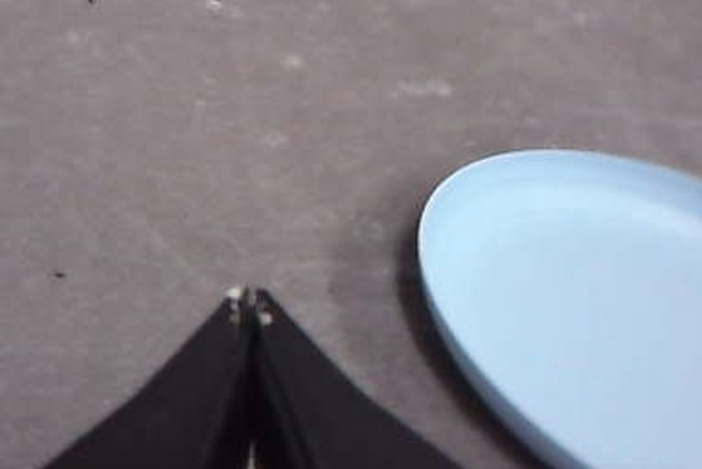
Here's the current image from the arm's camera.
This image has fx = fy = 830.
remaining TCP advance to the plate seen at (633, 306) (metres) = 0.18
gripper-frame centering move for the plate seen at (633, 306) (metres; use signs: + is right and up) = [0.16, -0.11]
